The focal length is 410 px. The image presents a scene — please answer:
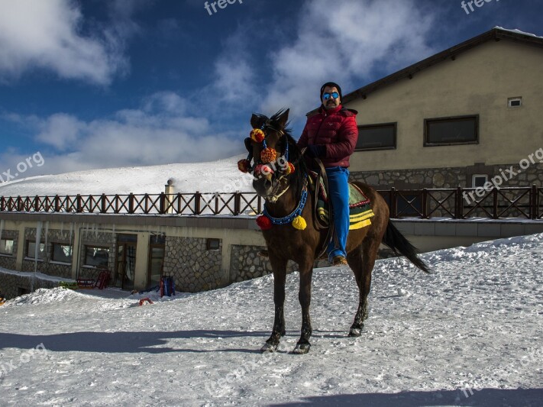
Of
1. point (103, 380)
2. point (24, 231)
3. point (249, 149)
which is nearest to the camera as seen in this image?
point (103, 380)

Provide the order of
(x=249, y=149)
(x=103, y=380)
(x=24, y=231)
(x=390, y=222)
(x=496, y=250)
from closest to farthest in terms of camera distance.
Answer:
(x=103, y=380), (x=249, y=149), (x=390, y=222), (x=496, y=250), (x=24, y=231)

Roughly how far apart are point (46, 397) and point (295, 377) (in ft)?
5.89

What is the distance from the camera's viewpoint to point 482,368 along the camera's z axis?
3269 millimetres

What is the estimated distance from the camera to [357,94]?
16.6m

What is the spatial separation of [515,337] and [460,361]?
1.08 meters

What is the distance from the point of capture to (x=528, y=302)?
579 cm

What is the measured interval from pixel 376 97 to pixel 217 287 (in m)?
9.71

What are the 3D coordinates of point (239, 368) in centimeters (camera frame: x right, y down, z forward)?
(-27, 138, 342)

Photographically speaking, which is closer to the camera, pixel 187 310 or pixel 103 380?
pixel 103 380

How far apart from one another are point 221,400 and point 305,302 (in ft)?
4.83

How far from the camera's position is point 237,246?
565 inches

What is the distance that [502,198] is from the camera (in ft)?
46.6

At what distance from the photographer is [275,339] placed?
407cm

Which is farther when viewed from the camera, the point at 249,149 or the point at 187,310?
the point at 187,310

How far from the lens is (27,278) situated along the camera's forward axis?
67.0 ft

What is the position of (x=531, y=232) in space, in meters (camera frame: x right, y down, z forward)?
(6.82, 0.76, 10.84)

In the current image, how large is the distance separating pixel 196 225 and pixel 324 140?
11431 mm

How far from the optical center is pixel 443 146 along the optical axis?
600 inches

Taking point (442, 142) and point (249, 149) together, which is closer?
point (249, 149)

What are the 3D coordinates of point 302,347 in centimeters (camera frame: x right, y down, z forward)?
(29, 136, 387)

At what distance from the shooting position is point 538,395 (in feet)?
8.86

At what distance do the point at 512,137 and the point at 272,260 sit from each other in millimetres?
13435
